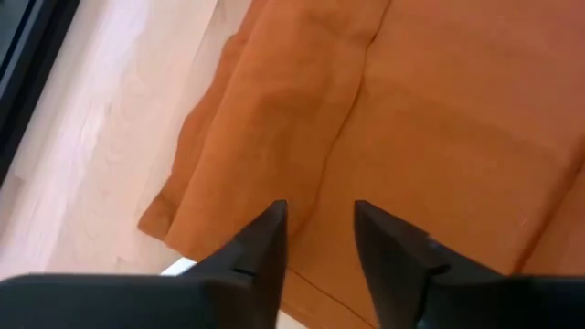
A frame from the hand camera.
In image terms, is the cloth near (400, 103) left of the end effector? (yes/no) No
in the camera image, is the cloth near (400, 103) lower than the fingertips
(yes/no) No.
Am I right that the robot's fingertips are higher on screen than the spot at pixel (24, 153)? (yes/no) No.
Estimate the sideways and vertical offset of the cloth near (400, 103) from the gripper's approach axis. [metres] Shift 0.041 metres to the right and 0.035 metres up.
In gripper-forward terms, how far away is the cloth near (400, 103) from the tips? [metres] 0.049 metres more.
